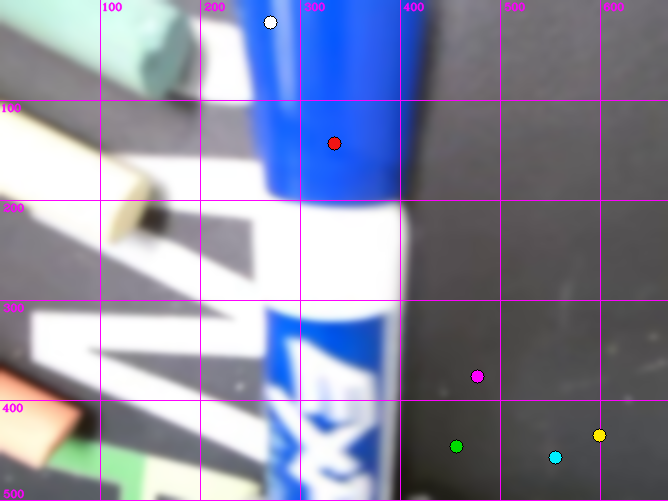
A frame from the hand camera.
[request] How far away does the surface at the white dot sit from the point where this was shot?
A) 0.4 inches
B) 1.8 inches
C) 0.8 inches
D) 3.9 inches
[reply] B
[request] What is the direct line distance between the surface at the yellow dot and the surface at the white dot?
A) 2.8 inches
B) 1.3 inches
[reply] A
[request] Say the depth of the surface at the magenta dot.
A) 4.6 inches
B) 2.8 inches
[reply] B
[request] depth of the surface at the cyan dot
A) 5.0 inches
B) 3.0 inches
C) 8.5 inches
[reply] B
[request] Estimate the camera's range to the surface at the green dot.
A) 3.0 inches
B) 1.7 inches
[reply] A
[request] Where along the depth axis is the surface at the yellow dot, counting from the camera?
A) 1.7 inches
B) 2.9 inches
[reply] B
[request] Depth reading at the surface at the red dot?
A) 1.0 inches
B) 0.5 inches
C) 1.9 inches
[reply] C
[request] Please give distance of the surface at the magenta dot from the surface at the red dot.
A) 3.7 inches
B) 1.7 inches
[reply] B
